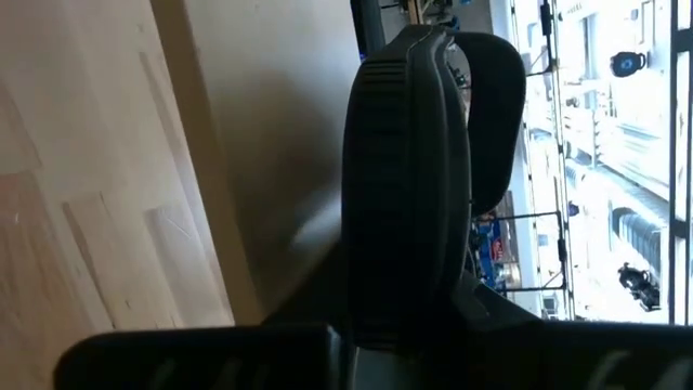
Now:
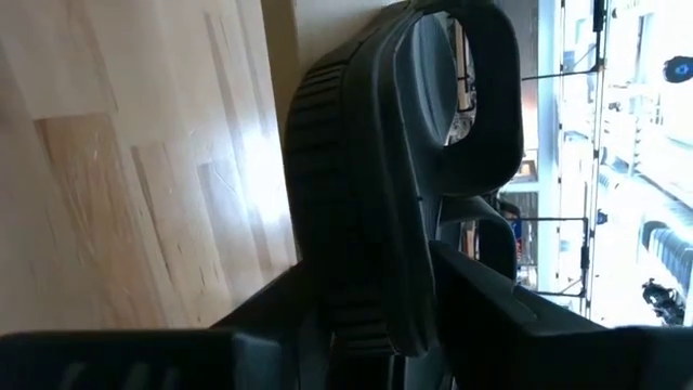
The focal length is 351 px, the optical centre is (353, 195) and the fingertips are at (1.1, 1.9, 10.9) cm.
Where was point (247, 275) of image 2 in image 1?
[210, 320]
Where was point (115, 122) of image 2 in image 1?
[40, 180]
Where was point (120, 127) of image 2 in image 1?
[46, 184]
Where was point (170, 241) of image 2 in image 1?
[116, 297]
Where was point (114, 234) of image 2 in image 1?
[45, 301]
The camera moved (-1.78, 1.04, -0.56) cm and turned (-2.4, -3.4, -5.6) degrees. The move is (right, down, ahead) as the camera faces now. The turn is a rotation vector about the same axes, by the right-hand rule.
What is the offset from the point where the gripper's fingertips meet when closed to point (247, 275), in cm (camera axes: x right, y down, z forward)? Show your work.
Match in image 1: (210, 320)
Lens distortion: small
With the camera's turn undone = (210, 320) rotated by (2.4, 3.4, 5.6) degrees = (225, 288)
Shift in x = 225 - 247 = -22 px
Pixels from centre = 225 - 353 = -128 px
Depth = (focal length * move right - pixels from centre * move ahead) / shift = (351 * (-1.78) - (-128) * (-0.56)) / (-22) = (-624.78 - 71.68) / (-22) = -696.46 / (-22) = 31.7 cm
Right of the camera = (x - centre x) * depth / focal length = (247 - 353) * 31.7 / 351 = -9.6 cm
Down from the camera = (y - centre y) * depth / focal length = (275 - 195) * 31.7 / 351 = 7.2 cm
Offset = (right, down, depth) - fingertips = (-9.6, 7.2, 31.7) - (1.1, 1.9, 10.9) = (-10.7, 5.3, 20.8) cm
Between the fingers? no
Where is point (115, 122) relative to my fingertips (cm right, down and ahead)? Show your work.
Match in image 1: (40, 180)
Lens distortion: small
With the camera's turn undone = (40, 180) rotated by (2.4, 3.4, 5.6) degrees = (78, 138)
Shift in x = 78 - 115 = -37 px
Pixels from centre = 78 - 353 = -275 px
Depth = (focal length * move right - pixels from centre * move ahead) / shift = (351 * (-1.78) - (-275) * (-0.56)) / (-37) = (-624.78 - 154) / (-37) = -778.78 / (-37) = 21.0 cm
Right of the camera ≈ -14.4 cm
Down from the camera ≈ -4.4 cm
Offset = (right, down, depth) - fingertips = (-14.4, -4.4, 21.0) - (1.1, 1.9, 10.9) = (-15.5, -6.3, 10.1) cm
Between the fingers? no
